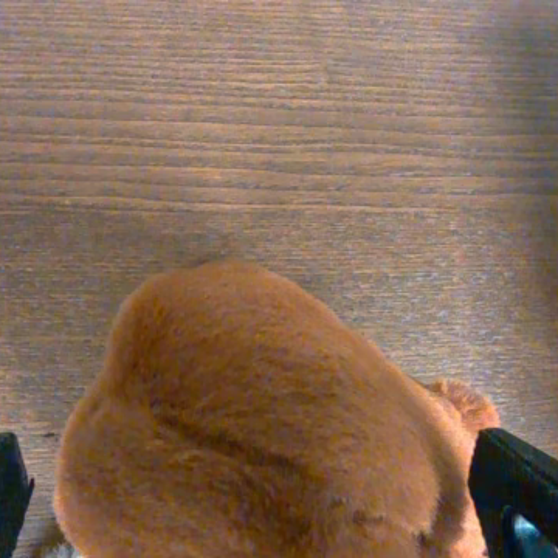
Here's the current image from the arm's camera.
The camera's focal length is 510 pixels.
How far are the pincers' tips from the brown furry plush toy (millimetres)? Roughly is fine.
10 mm

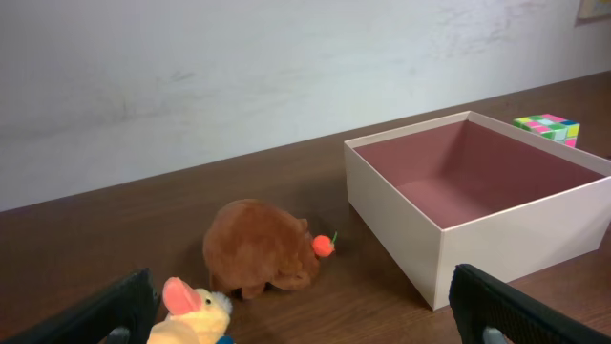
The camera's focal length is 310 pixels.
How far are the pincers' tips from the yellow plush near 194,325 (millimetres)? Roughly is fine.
187 mm

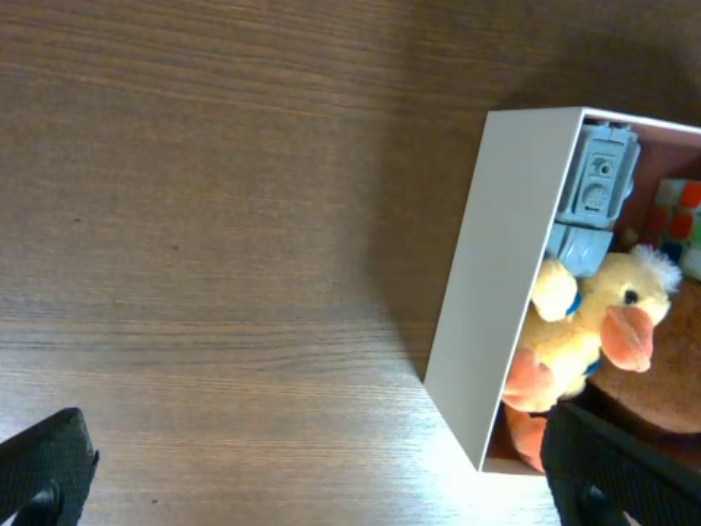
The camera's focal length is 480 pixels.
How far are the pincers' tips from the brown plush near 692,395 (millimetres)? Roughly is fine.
268 mm

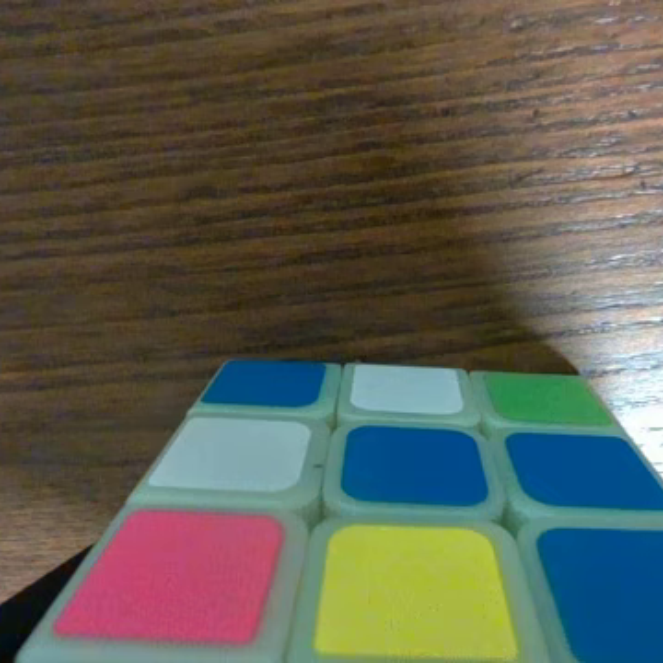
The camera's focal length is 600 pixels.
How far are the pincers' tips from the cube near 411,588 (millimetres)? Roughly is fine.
47 mm

